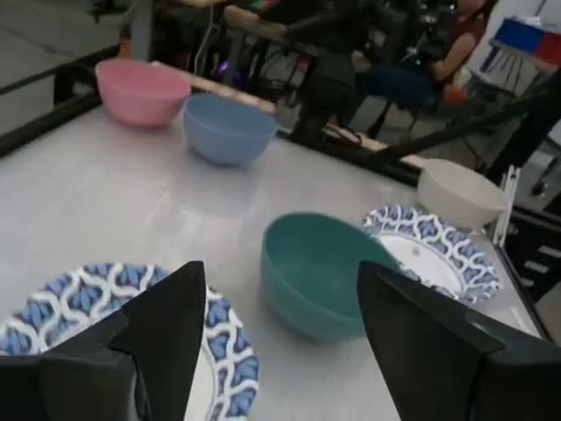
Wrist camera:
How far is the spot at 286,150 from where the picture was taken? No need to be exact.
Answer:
It's about 77 centimetres away.
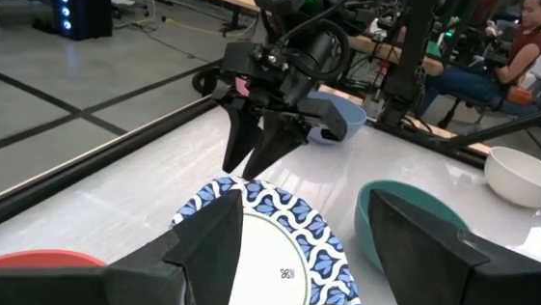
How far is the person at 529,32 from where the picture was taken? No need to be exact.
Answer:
It's about 189 centimetres away.
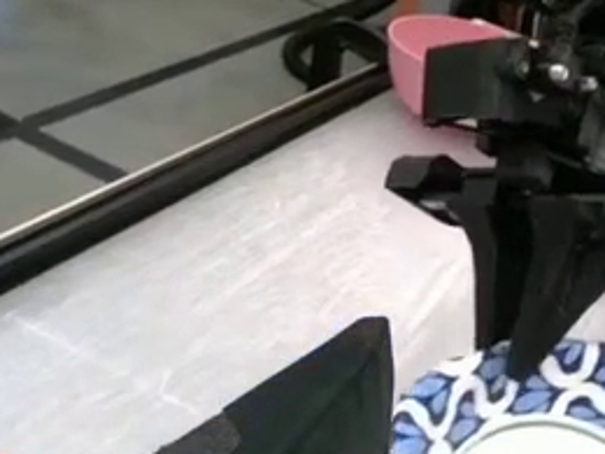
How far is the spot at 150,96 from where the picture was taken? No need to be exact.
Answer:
It's about 251 centimetres away.
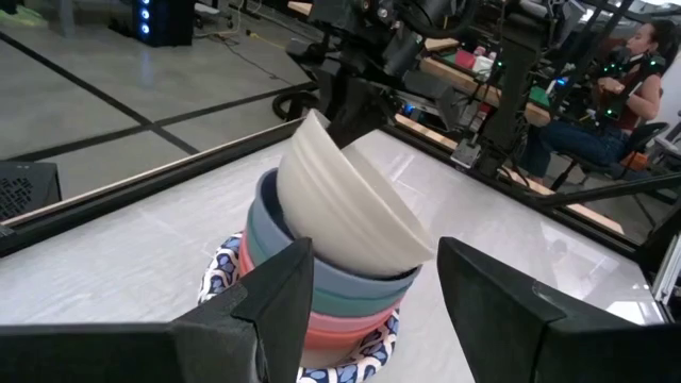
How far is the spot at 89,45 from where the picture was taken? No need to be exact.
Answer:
It's about 265 centimetres away.
